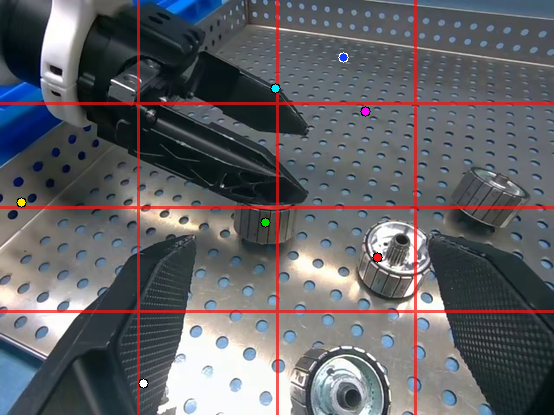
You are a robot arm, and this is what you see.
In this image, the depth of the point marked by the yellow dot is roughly 8.8 inches.
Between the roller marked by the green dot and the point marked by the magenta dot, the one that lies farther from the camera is the point marked by the magenta dot.
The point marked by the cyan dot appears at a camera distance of 8.2 inches.
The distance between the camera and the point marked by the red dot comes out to 7.3 inches.
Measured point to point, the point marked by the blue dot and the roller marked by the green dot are 10.9 inches apart.
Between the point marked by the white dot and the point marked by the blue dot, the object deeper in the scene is the point marked by the blue dot.
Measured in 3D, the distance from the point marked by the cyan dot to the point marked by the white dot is 7.1 inches.
